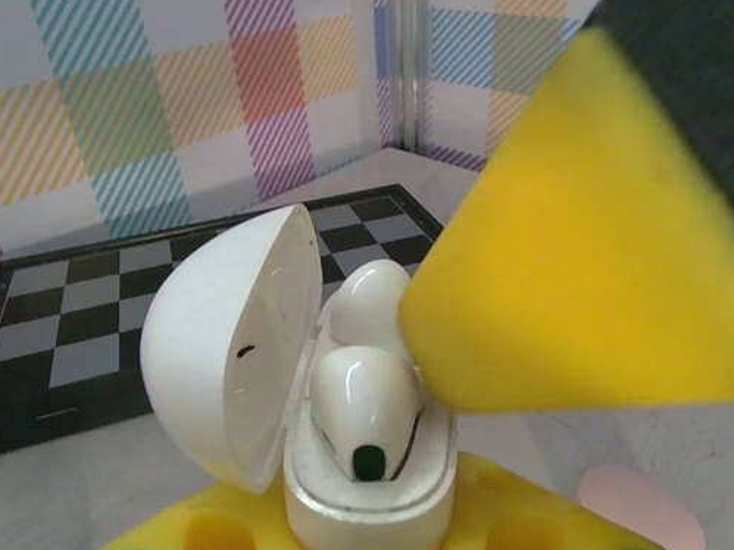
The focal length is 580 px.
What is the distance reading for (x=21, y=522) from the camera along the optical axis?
0.31m

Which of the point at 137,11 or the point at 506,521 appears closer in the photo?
the point at 506,521

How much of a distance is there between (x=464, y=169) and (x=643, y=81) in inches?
26.18

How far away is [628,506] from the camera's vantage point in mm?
271

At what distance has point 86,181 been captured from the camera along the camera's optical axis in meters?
0.52

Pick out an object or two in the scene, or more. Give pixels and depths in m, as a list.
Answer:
- white charging case [365,511]: 0.058 m

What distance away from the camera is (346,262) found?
44.4 centimetres

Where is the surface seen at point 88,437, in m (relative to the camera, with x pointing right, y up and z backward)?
(-0.174, -0.102, -0.360)

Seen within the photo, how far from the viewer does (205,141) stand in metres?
0.60

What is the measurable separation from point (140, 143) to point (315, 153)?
23.0cm

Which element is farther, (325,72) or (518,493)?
(325,72)

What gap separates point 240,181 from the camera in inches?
25.47

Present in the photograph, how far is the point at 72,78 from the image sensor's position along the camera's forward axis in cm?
48.5

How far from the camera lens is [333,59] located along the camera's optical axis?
0.69 meters

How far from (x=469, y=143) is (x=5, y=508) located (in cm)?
64.3

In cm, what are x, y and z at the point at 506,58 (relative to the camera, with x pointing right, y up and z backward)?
(16.6, 25.8, -68.5)

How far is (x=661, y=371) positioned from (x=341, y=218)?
466mm

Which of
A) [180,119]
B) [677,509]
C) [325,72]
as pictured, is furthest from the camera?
[325,72]
